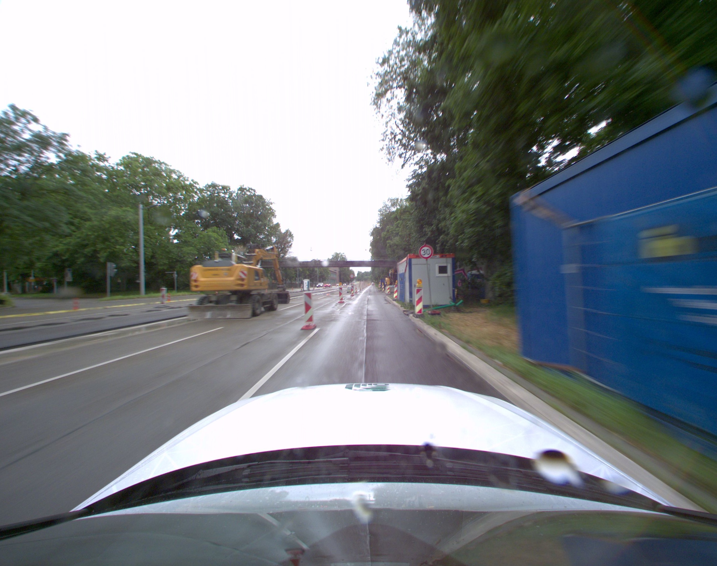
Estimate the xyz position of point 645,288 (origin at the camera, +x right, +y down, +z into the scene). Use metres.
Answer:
(2.55, 0.06, 2.43)

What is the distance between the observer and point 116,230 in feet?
116

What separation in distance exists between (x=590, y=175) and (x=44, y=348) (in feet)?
37.7

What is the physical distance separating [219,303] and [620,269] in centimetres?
1354

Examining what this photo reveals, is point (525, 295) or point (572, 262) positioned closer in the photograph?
point (572, 262)

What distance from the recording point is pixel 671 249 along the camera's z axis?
2.20 metres

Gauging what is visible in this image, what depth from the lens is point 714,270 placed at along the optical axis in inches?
76.0

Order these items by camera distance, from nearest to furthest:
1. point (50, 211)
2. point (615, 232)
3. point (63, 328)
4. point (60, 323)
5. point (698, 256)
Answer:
point (698, 256) → point (615, 232) → point (63, 328) → point (60, 323) → point (50, 211)

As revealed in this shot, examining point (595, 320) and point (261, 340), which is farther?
point (261, 340)

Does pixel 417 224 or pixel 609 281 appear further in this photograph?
pixel 417 224

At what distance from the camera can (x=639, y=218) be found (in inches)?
96.2

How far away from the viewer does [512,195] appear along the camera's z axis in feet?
15.0

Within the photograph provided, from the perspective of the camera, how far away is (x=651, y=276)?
2372 mm

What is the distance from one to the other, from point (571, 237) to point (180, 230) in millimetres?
51489

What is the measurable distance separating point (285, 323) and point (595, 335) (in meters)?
9.21

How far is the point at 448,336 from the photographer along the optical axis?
679 cm

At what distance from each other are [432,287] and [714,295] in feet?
40.8

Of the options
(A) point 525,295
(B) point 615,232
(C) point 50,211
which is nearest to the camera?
(B) point 615,232

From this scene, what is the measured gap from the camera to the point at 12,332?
8.85m

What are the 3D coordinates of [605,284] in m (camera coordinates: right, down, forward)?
(2.55, 0.03, 2.82)

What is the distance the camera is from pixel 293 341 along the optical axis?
7.07 metres

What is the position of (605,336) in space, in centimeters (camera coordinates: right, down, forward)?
(256, 58, 284)

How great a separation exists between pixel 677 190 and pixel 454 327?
6044mm
